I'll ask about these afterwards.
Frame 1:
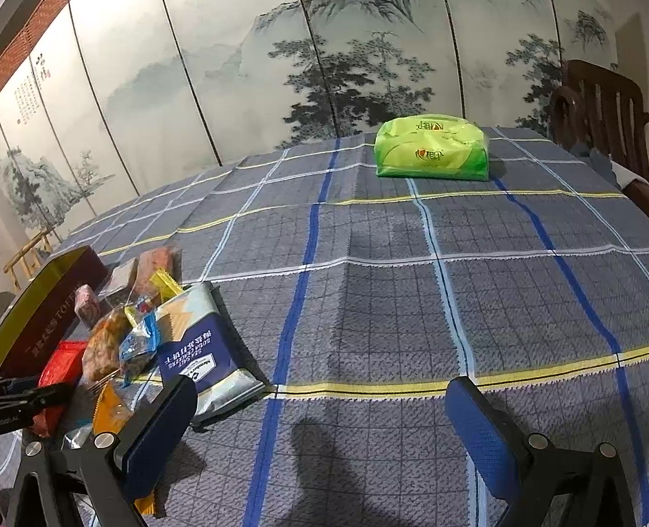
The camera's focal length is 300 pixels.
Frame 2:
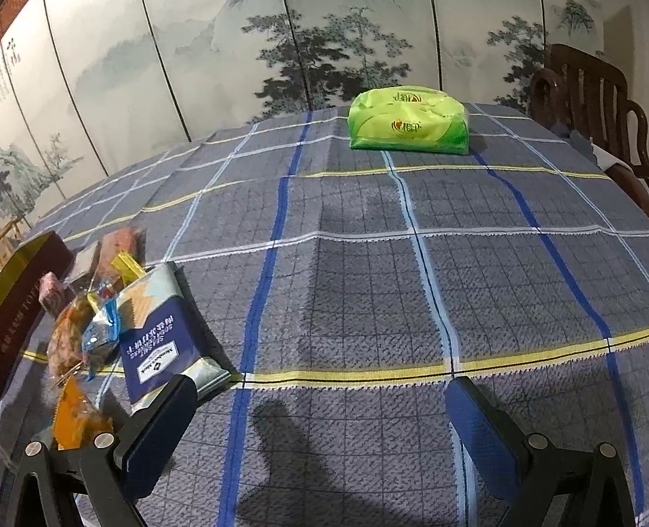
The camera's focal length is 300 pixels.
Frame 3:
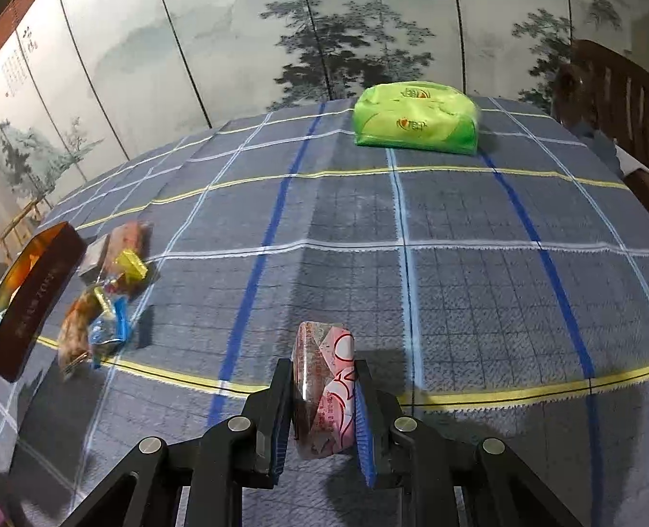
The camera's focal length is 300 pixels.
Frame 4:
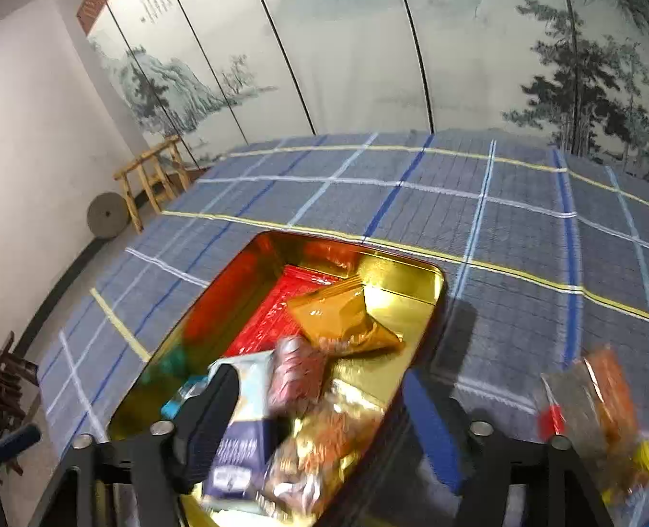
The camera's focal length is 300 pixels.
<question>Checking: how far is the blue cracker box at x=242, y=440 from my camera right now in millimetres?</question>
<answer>Approximately 161 mm</answer>
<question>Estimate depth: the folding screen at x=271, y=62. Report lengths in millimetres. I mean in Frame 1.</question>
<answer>Approximately 851 mm</answer>
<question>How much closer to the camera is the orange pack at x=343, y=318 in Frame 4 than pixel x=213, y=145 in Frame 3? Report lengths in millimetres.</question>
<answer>254 mm</answer>
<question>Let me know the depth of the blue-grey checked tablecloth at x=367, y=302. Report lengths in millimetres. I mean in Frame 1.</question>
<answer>Approximately 193 mm</answer>
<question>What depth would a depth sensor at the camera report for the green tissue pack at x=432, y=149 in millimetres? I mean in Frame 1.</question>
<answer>Approximately 300 mm</answer>
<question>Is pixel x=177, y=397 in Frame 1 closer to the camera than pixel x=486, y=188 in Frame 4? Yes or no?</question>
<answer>Yes</answer>
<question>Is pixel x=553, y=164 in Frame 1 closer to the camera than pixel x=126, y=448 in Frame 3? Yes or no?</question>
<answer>No</answer>
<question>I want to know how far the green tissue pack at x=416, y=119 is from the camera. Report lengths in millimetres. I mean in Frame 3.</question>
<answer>Approximately 269 mm</answer>
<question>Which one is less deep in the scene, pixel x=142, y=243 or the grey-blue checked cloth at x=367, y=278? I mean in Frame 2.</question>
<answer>The grey-blue checked cloth at x=367, y=278</answer>
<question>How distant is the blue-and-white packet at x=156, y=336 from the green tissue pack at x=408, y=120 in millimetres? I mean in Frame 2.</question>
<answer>Approximately 303 mm</answer>
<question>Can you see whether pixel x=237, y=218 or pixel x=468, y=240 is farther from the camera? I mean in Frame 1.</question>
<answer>Pixel x=237, y=218</answer>
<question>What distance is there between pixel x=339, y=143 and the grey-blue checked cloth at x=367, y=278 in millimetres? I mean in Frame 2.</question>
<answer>Approximately 234 mm</answer>
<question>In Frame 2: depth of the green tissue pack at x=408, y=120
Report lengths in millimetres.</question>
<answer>Approximately 283 mm</answer>
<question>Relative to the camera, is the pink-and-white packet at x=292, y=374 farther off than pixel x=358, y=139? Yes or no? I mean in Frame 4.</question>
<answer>No</answer>
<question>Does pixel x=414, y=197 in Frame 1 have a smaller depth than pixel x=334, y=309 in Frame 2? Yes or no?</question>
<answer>No</answer>
